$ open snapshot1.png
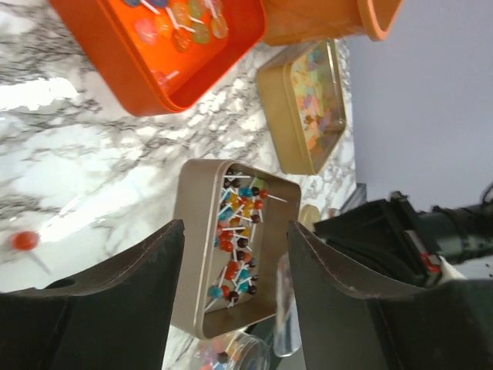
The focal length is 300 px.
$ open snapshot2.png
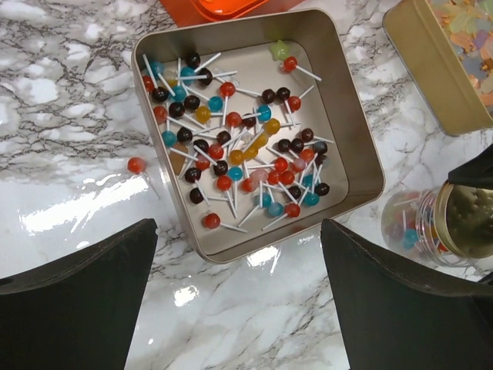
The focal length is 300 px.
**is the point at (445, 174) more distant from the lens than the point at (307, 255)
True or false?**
True.

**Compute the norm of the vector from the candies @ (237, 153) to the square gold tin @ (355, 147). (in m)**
0.119

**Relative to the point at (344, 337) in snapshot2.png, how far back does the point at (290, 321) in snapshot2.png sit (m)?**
0.190

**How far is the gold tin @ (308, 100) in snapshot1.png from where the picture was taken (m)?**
0.540

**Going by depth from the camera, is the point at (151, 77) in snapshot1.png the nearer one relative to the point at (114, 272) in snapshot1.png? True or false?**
False.

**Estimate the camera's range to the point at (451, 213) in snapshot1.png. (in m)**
0.314

